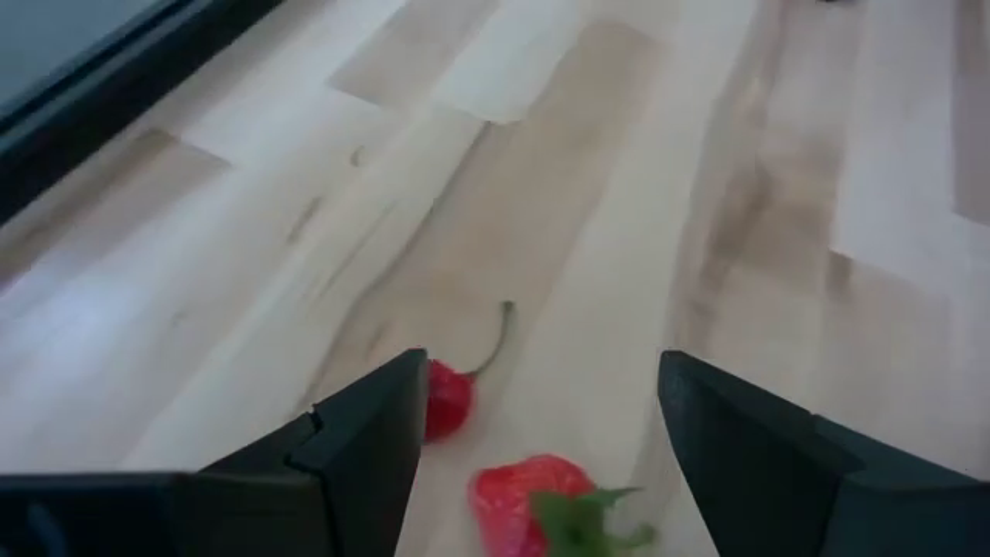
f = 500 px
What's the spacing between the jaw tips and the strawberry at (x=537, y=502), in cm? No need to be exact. 3
